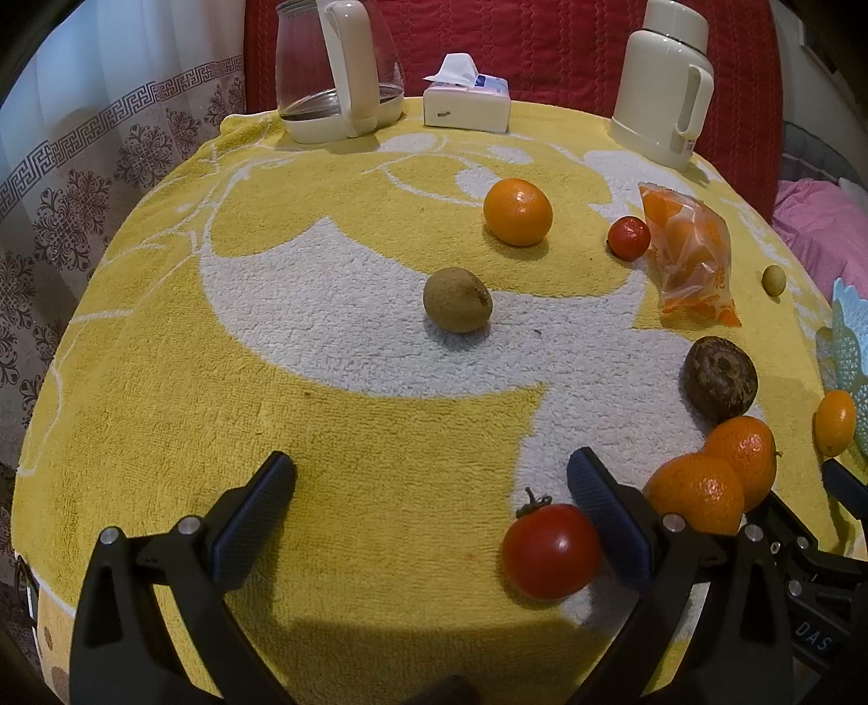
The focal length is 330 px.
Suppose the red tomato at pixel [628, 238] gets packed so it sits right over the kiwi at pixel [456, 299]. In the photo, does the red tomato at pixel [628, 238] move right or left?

Left.

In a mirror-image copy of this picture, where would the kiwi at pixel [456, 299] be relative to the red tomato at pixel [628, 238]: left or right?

Right.

